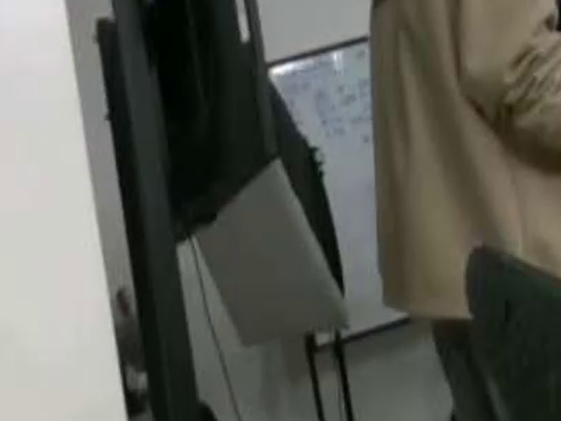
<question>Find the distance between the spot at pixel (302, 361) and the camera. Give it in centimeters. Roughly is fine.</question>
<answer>297</answer>
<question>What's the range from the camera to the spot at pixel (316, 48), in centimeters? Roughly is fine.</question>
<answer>324</answer>
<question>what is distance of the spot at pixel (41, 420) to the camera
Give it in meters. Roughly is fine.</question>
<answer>0.80</answer>
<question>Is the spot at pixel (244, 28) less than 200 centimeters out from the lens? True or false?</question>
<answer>True</answer>
